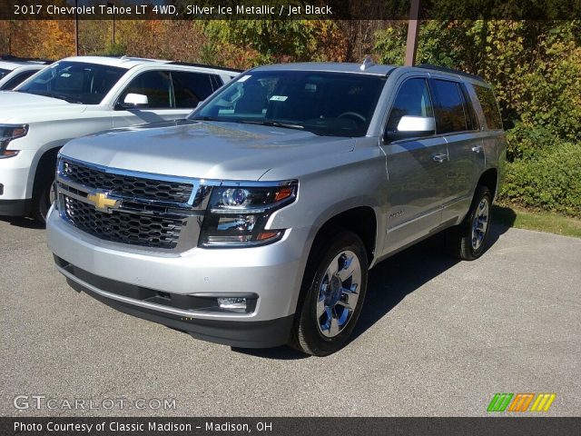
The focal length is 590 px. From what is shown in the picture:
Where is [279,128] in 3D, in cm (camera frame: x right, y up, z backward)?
(-8, 65, -425)

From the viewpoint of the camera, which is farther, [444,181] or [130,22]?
[130,22]

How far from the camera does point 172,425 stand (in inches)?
120

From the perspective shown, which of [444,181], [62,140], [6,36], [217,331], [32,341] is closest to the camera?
[217,331]

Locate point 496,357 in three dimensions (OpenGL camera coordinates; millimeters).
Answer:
(1422, -964, -4059)

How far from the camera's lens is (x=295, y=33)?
12938 mm

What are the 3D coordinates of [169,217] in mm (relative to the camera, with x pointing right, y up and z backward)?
(-660, 2, -3197)

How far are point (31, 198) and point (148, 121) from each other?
1892 mm

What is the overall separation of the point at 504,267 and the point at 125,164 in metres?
4.42

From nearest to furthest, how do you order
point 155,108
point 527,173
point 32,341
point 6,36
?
point 32,341 → point 155,108 → point 527,173 → point 6,36

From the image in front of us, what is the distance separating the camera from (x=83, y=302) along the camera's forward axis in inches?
175

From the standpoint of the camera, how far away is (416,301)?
504cm

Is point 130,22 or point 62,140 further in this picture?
point 130,22

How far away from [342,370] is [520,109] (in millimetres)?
8777

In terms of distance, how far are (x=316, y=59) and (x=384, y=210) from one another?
11974 mm

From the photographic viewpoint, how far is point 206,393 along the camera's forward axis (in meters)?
3.34

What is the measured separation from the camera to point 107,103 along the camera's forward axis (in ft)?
22.7

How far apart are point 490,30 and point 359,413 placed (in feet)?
28.9

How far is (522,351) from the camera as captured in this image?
165 inches

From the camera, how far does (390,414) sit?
3.28 meters

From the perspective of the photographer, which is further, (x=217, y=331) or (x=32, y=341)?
(x=32, y=341)

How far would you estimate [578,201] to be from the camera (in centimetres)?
898

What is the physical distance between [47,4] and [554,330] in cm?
2955
